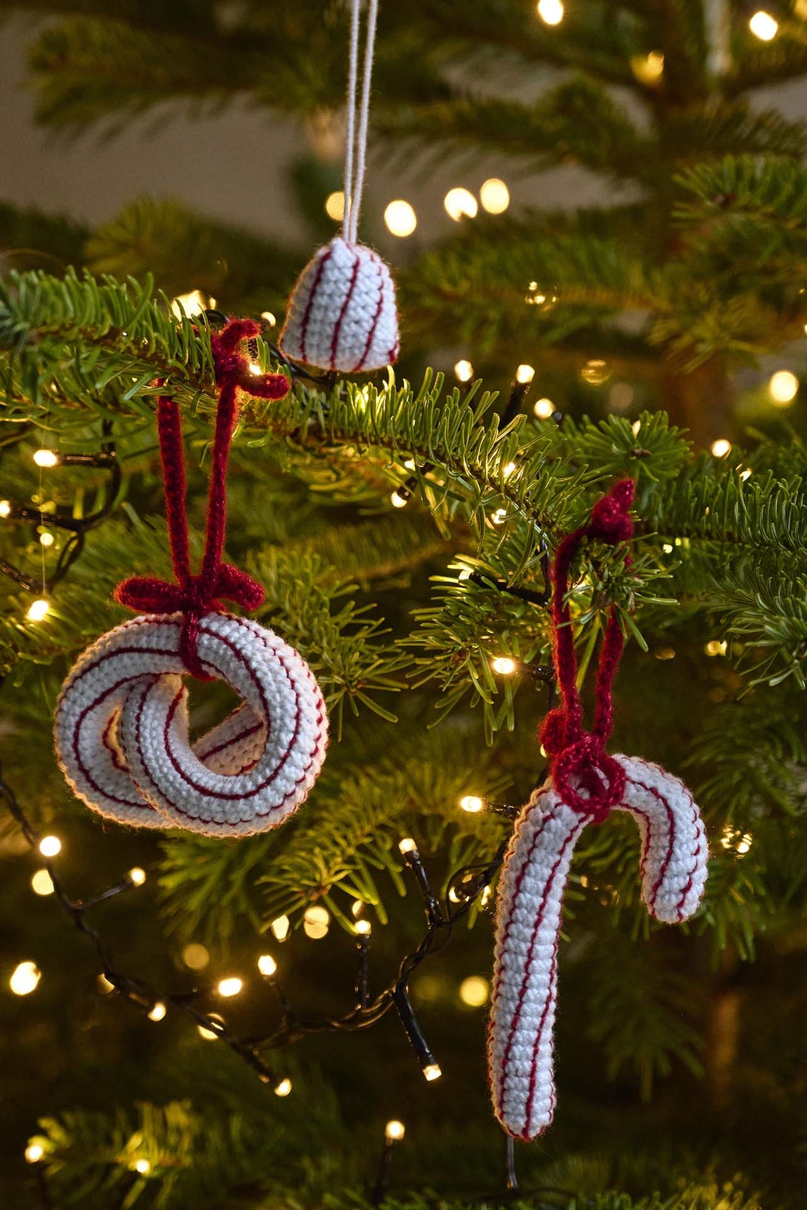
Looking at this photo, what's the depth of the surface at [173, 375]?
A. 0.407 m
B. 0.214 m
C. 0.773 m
A
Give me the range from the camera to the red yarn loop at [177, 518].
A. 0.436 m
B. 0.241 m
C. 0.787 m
A
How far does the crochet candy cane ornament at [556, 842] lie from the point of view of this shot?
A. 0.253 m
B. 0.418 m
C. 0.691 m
B
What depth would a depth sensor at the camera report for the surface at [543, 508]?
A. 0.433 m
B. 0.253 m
A
